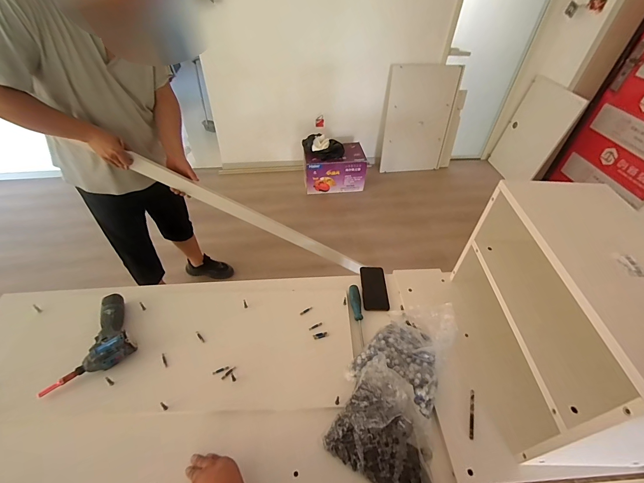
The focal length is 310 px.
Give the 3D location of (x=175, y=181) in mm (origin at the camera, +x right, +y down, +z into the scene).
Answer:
(-615, -250, 1298)

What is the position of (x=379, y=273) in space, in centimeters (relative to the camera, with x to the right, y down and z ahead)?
(19.2, 10.5, 103.1)

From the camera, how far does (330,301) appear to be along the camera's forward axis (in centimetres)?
93.9

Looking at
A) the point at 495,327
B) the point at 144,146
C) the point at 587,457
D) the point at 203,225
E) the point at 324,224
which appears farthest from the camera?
the point at 324,224

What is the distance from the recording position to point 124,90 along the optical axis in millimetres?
1157

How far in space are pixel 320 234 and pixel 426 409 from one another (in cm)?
185.0

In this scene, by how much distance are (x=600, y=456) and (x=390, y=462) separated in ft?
1.48

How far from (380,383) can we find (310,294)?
349mm

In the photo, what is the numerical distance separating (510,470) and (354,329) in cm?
44.8

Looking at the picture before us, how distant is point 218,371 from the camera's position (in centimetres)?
79.1

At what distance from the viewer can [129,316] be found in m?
0.90

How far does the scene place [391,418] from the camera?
24.02 inches

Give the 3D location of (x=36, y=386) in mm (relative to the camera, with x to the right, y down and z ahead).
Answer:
(-793, 401, 857)

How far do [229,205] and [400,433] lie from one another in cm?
109.7

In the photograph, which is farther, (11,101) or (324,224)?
(324,224)

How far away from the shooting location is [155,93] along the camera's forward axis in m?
1.28

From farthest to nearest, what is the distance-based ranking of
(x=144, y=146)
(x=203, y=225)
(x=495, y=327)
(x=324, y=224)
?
(x=324, y=224)
(x=203, y=225)
(x=144, y=146)
(x=495, y=327)

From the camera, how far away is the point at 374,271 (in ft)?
3.40

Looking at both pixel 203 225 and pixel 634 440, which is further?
pixel 203 225

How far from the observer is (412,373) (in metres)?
0.74

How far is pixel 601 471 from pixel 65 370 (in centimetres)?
140.6

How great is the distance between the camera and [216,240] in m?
2.09

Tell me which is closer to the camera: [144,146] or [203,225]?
[144,146]
